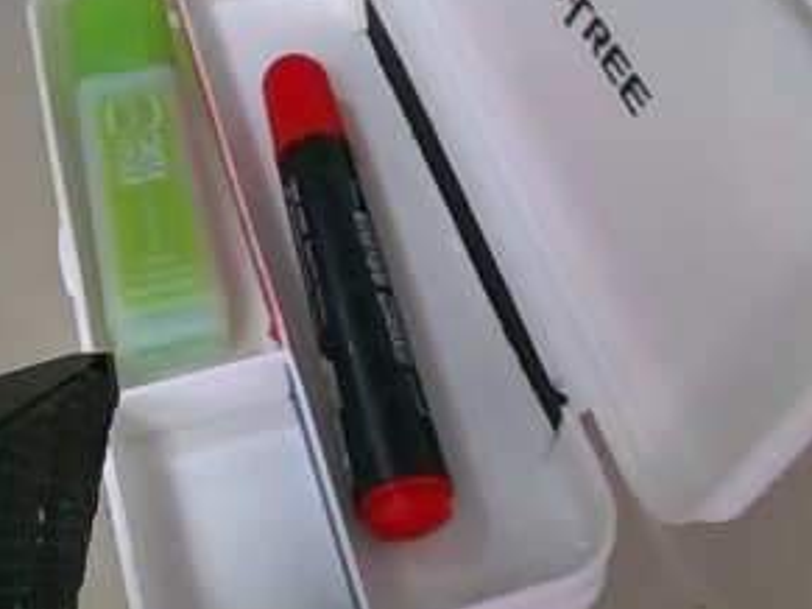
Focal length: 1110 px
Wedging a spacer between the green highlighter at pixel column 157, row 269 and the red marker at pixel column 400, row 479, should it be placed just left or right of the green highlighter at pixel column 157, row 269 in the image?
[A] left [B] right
[B]
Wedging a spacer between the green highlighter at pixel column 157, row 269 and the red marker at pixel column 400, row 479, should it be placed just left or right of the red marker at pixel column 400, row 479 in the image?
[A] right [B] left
[B]
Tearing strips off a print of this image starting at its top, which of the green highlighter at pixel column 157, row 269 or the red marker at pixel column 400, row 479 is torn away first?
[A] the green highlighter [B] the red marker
[A]
